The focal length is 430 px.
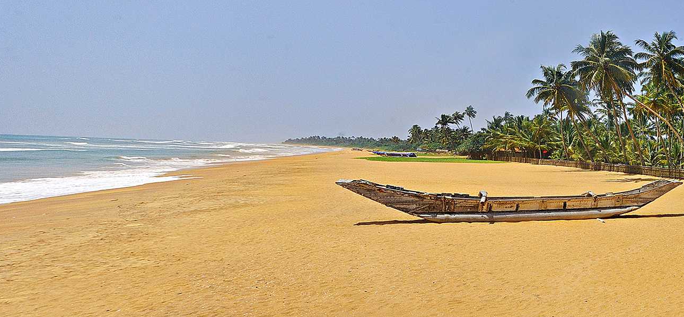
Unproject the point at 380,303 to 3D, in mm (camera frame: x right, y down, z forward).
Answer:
(422, 1580, 4717)

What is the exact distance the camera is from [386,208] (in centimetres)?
1105

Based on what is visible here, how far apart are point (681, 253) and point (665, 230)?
1.98m

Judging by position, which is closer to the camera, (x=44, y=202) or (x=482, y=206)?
(x=482, y=206)

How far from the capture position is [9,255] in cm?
686

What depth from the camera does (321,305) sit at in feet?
15.4

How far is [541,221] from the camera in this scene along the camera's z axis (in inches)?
352

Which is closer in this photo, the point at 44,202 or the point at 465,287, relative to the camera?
the point at 465,287

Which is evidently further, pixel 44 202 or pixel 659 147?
pixel 659 147

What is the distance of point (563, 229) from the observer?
8317 mm

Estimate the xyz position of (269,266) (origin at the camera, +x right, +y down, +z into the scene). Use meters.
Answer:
(-1.02, 1.52, 6.14)

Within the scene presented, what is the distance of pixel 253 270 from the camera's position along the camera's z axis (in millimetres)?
5967

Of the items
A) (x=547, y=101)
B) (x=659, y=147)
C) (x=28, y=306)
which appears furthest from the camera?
(x=547, y=101)

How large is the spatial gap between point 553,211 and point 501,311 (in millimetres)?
5305

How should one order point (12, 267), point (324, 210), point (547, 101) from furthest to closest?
point (547, 101) > point (324, 210) > point (12, 267)

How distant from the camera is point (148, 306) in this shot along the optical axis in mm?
4717

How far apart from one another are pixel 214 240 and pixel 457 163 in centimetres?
3640

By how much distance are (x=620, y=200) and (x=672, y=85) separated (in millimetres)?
20580

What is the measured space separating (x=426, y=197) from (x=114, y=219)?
6.91 meters

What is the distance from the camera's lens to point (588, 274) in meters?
5.61

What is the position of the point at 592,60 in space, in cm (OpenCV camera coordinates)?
(1632, -636, 2792)

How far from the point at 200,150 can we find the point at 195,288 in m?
74.1

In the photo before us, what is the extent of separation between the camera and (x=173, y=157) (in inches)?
1772
